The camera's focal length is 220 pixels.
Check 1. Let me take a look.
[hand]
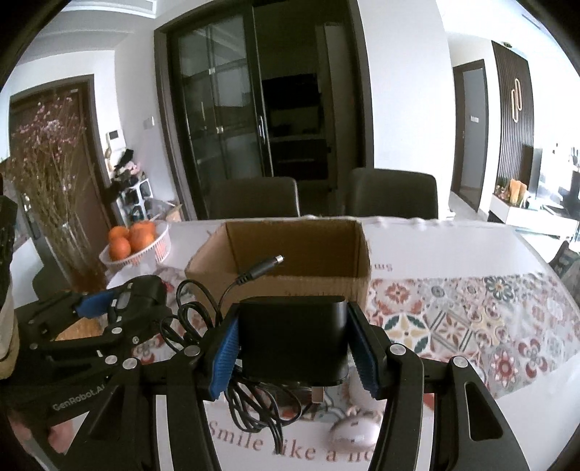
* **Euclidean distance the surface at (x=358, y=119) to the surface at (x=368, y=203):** 916 mm
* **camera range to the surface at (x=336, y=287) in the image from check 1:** 229 mm
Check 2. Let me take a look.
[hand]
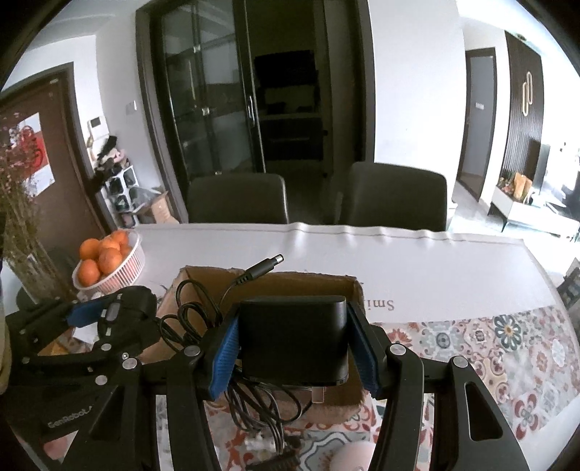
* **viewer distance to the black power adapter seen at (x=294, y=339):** 103 mm
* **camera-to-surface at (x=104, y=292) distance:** 394 mm
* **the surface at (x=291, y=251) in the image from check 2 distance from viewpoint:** 532 mm
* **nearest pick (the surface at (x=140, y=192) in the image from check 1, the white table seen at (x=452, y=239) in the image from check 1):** the white table seen at (x=452, y=239) in the image from check 1
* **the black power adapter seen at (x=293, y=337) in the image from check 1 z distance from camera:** 103 mm
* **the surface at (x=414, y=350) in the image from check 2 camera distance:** 304 mm
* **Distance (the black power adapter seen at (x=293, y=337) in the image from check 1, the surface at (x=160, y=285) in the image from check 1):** 105 mm
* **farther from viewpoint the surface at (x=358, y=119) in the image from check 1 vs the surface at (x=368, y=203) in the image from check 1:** the surface at (x=358, y=119) in the image from check 1
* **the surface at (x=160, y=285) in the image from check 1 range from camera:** 141 mm
